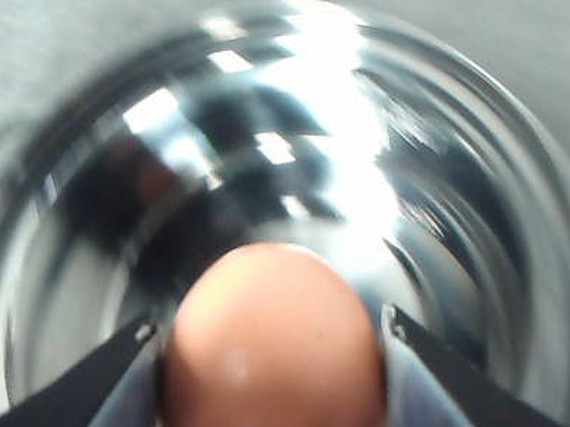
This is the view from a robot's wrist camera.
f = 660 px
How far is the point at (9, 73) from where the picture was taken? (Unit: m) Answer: 0.483 m.
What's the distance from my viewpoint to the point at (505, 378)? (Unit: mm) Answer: The depth is 250 mm.
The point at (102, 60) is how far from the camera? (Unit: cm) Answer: It's roughly 46.8 cm from the lens.
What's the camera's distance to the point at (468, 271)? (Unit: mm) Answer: The point at (468, 271) sits about 287 mm away.
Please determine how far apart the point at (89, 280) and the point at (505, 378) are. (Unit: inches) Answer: It comes to 7.1 in.
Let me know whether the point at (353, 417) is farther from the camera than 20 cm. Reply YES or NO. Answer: NO.
